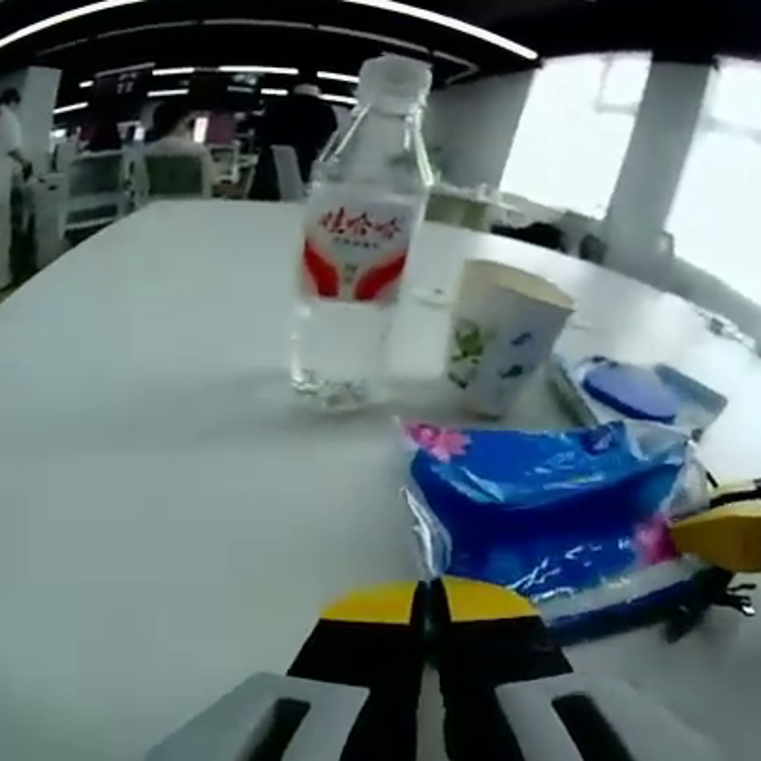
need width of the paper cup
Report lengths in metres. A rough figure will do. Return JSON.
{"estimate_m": 0.06}
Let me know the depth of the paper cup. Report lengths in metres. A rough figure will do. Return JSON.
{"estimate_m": 0.20}
